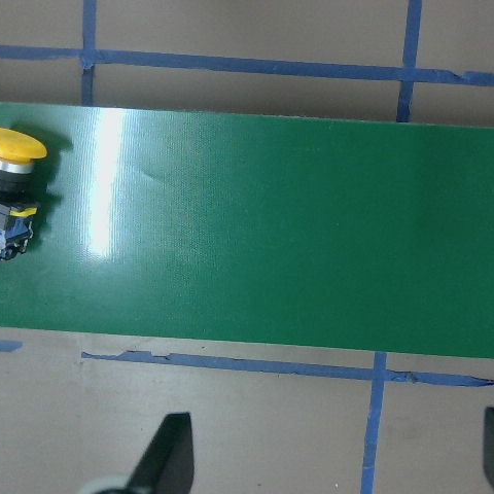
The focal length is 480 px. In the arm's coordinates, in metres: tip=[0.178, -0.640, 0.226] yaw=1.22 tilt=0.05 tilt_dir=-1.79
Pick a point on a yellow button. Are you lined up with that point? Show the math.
Yellow button: pixel (7, 144)
Where the gripper would land: (329, 313)
Offset right in the image ≈ -0.195 m
Offset up in the image ≈ 0.111 m
Image right, in the arm's axes = (cos(yaw), sin(yaw)) = (cos(1.22), sin(1.22)) = (0.344, 0.939)
Image up, in the arm's axes = (-sin(yaw), cos(yaw)) = (-0.939, 0.344)
Move = offset right · image right + offset up · image up = -0.195 · (0.344, 0.939) + 0.111 · (-0.939, 0.344) = (-0.171, -0.145) m
New position = tip + move = (0.178, -0.640) + (-0.171, -0.145) = (0.007, -0.785) m
Length of the move = √((-0.171)² + (-0.145)²) = 0.224 m
Lined up (within 0.02 m)? 0.224 ≥ 0.02, so no
